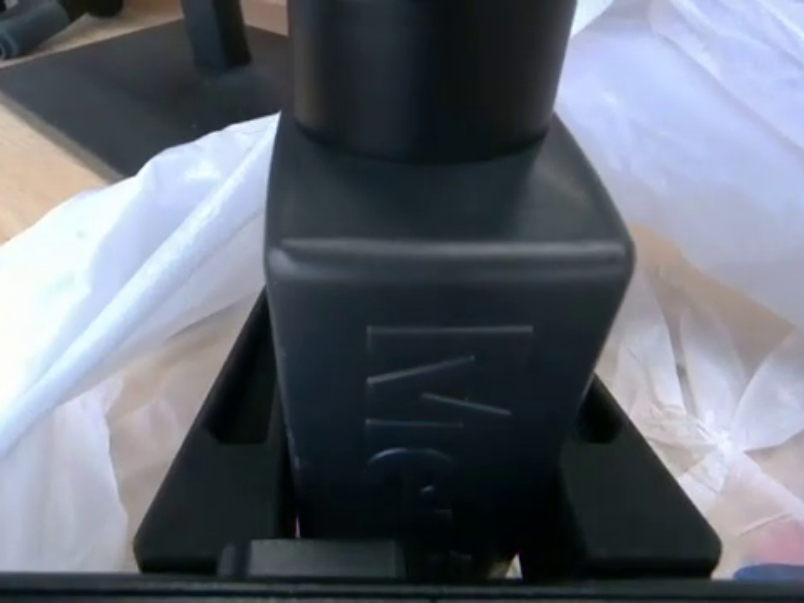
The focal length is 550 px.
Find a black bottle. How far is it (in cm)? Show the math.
Pixel: (448, 253)
Opposite edges: (267, 278), (628, 278)
Span in the image = 628 - 267 = 361 px
Real span: about 3.5 cm
Distance from the camera = focal length * real span / span in the image = 550 * 3.5 / 361 = 5.3 cm
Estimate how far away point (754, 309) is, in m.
0.150
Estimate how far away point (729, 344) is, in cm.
14.9
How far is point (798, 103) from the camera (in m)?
0.119
